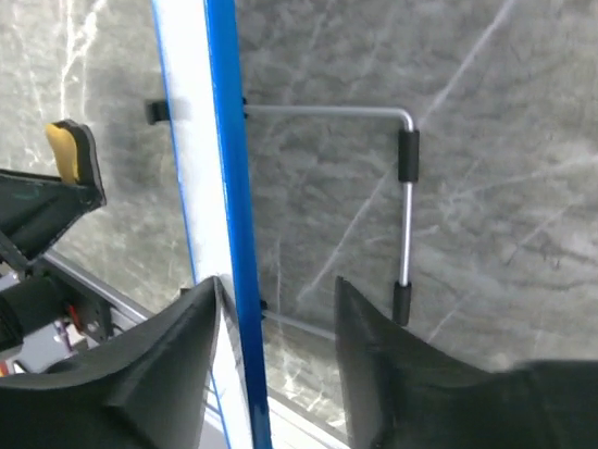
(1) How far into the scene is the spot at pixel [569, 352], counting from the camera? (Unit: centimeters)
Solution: The spot at pixel [569, 352] sits about 21.3 centimeters away.
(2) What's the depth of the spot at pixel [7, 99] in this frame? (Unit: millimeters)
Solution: The spot at pixel [7, 99] sits about 441 millimeters away.
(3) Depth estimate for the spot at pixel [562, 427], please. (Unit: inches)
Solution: It's about 1.2 inches away.
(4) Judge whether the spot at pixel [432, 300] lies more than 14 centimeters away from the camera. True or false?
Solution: true
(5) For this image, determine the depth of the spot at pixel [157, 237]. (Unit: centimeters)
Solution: That's 37.7 centimeters.
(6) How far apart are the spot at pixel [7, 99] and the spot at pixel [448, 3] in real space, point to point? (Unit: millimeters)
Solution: They're about 450 millimeters apart.
